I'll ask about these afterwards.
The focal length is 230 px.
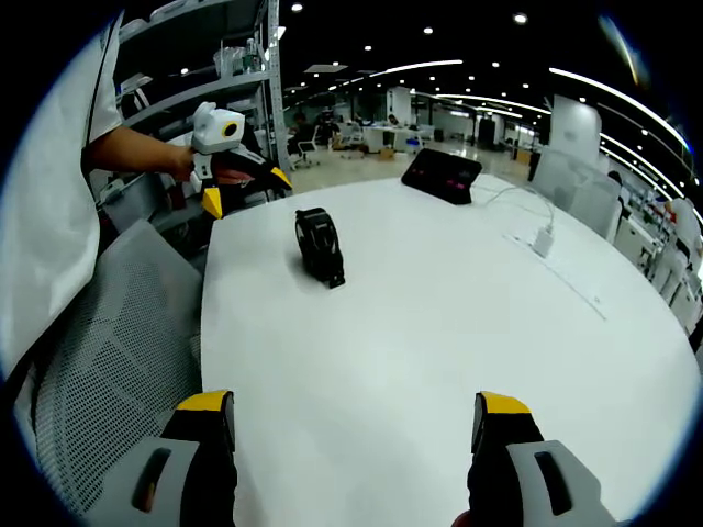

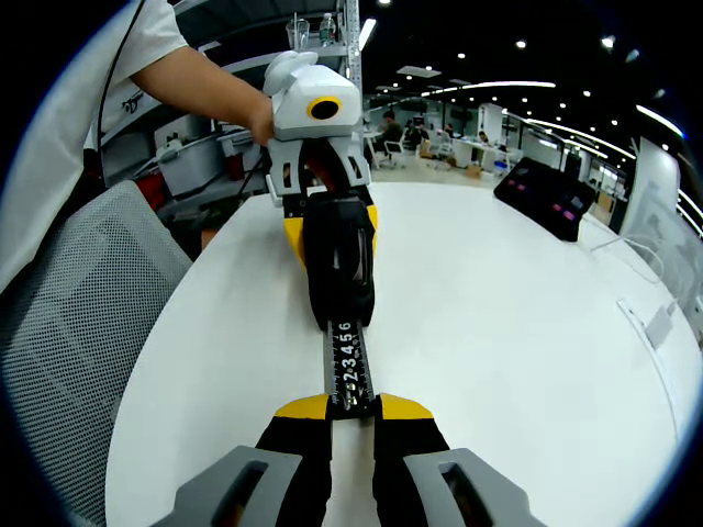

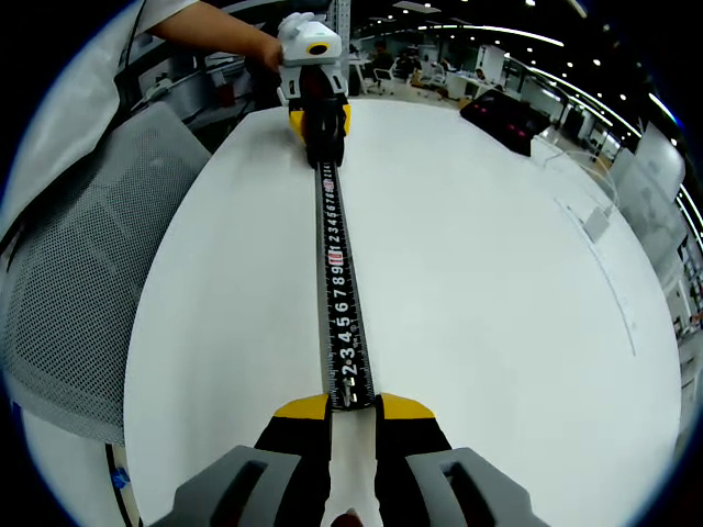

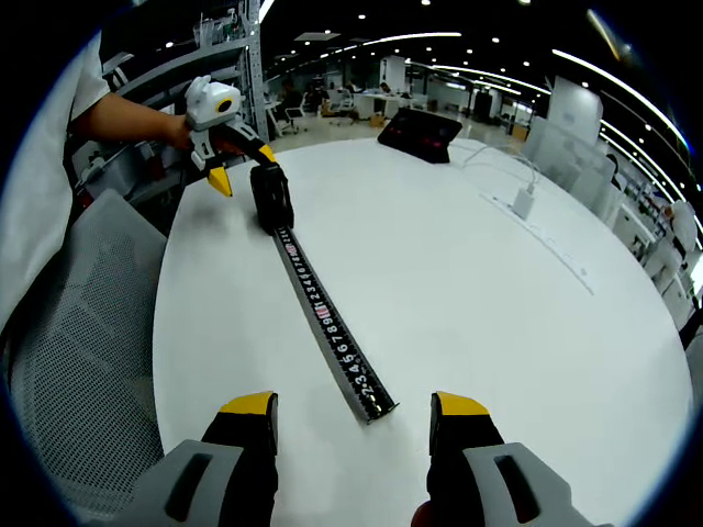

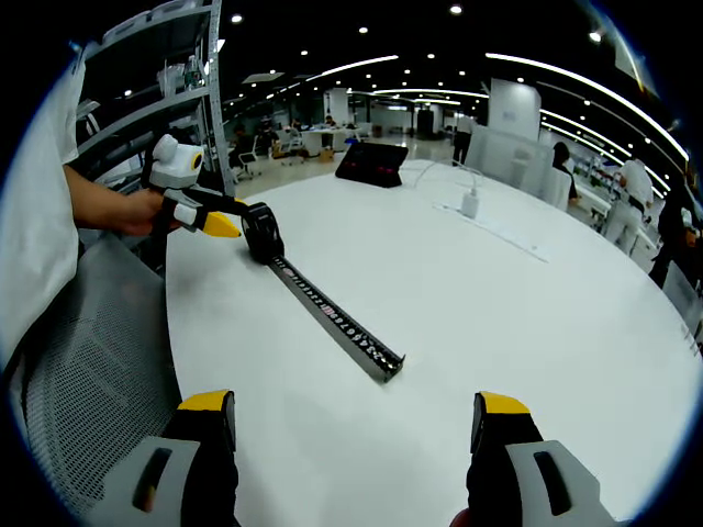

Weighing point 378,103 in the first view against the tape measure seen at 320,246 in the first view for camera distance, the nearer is the tape measure seen at 320,246 in the first view.
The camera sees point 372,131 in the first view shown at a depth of 4.12 m.
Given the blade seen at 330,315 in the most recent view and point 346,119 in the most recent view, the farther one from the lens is point 346,119 in the most recent view.
